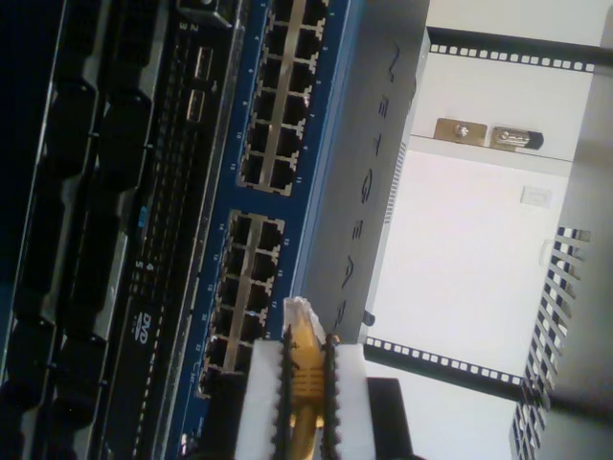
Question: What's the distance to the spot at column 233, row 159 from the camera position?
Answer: 25.9 cm.

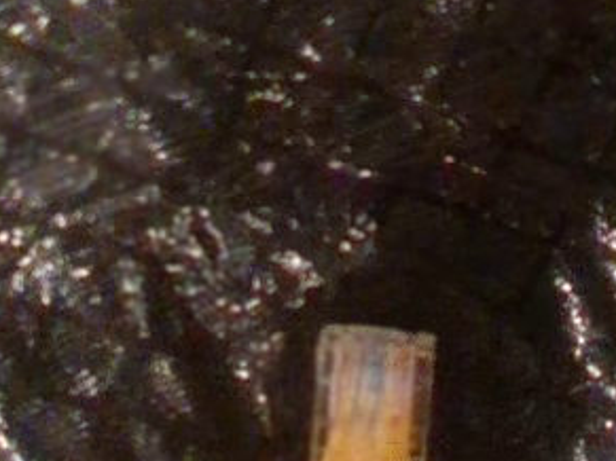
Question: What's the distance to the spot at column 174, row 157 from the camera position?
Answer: 12.7 cm.

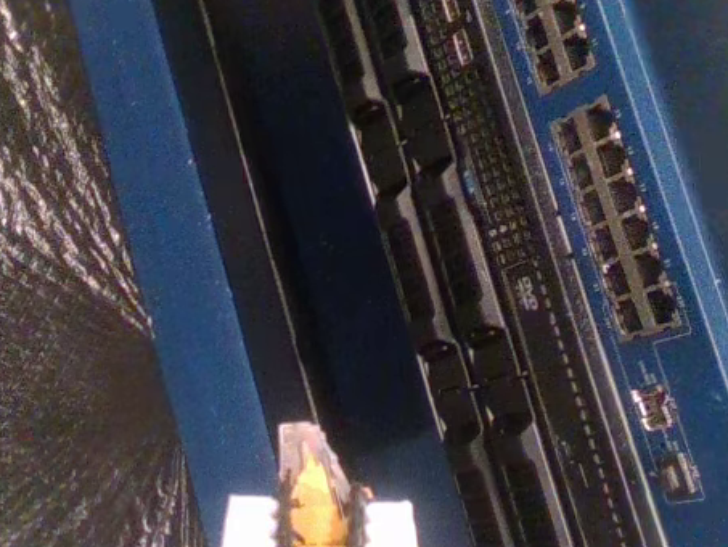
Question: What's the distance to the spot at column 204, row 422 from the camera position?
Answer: 51.0 cm.

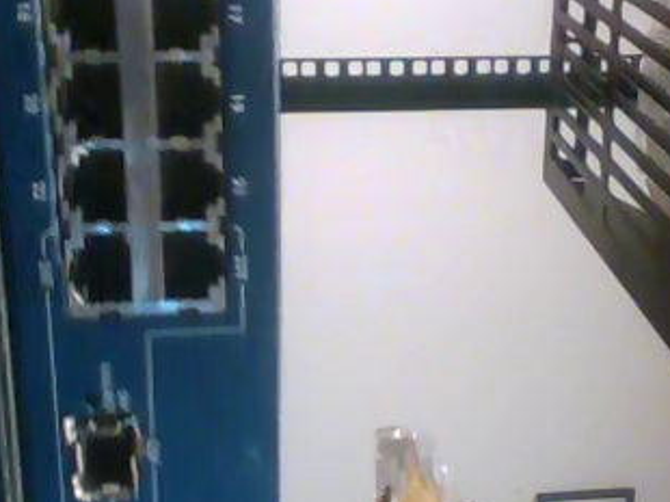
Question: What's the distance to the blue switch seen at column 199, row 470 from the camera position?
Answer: 23.7 cm.

